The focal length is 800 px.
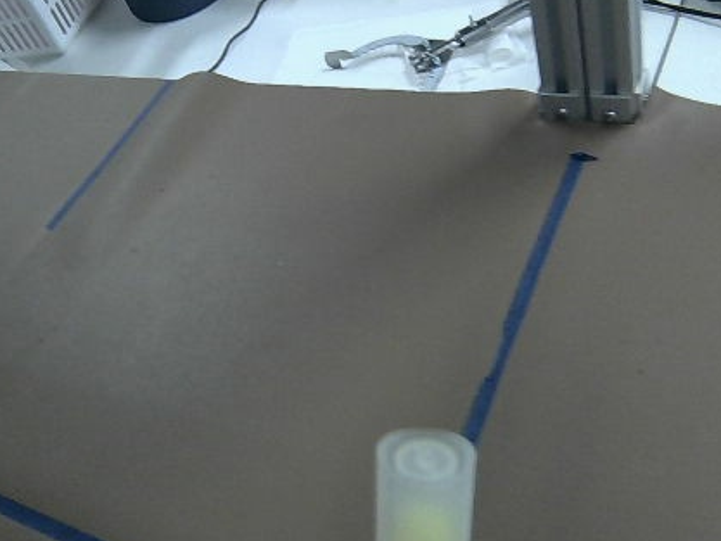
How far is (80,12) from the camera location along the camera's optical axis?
1083 mm

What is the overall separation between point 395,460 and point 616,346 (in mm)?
331

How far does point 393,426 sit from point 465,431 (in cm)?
4.0

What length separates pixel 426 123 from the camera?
0.598 metres

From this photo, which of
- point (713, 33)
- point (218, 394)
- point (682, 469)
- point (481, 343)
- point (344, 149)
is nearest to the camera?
point (682, 469)

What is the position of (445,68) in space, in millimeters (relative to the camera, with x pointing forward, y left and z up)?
(800, -84, 202)

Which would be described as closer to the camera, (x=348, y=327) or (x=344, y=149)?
(x=348, y=327)

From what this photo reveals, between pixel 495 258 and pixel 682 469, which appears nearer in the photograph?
pixel 682 469

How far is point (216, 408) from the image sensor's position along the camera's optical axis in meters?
0.478

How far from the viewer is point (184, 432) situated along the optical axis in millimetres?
473

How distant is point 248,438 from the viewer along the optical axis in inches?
18.02

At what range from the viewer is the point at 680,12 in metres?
0.762

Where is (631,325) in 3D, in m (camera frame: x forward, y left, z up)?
(0.436, -0.147, -0.030)

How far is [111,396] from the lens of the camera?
50.8 centimetres

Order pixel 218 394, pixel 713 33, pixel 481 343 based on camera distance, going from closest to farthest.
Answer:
pixel 481 343 < pixel 218 394 < pixel 713 33

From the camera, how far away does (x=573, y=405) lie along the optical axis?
1.361 ft

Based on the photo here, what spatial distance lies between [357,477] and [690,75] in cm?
49.0

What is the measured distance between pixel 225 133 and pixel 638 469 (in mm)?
428

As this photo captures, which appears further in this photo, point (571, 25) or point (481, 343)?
point (571, 25)

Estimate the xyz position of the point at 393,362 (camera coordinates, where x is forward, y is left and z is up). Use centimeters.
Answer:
(46.5, -1.9, -5.3)

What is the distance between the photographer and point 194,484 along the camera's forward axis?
447 mm

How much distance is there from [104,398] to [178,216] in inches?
6.35

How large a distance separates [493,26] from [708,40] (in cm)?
19.7
